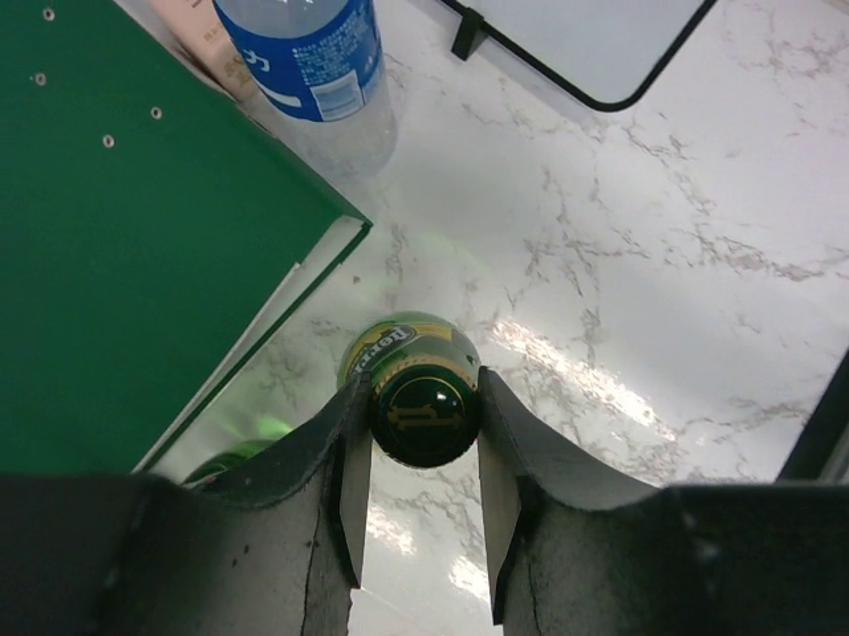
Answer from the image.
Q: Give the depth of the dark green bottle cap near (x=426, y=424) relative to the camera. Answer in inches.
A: 4.9 in
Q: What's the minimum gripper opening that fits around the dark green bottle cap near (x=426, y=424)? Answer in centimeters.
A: 2.5 cm
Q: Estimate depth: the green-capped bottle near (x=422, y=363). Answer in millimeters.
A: 128 mm
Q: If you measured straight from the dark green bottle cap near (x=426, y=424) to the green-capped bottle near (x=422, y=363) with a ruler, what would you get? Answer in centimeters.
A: 1.5 cm
